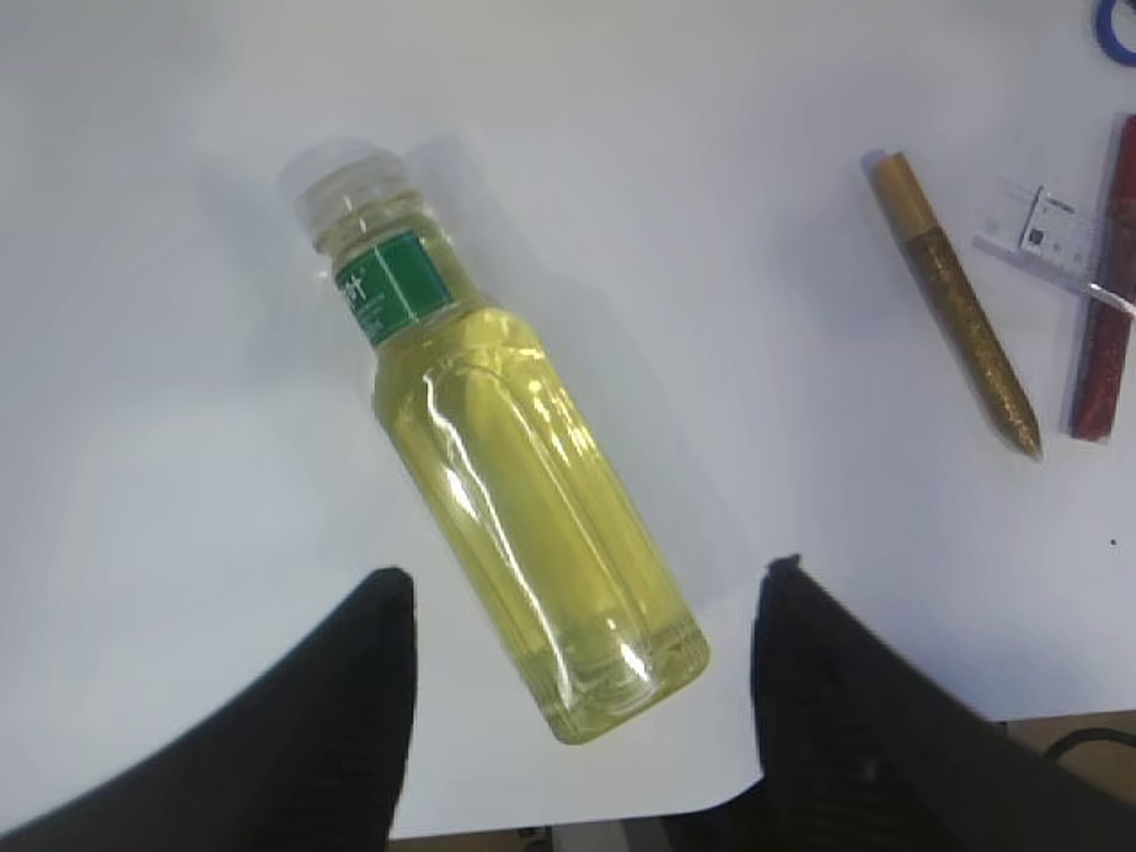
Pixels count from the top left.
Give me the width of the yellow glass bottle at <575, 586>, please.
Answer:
~2.2 inches
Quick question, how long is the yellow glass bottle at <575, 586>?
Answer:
~9.1 inches
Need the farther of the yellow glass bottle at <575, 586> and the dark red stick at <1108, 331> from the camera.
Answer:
the dark red stick
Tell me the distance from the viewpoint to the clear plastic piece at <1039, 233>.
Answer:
~13.1 inches
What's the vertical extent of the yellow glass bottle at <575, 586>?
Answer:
~2.5 inches
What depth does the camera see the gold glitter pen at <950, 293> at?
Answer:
~13.2 inches
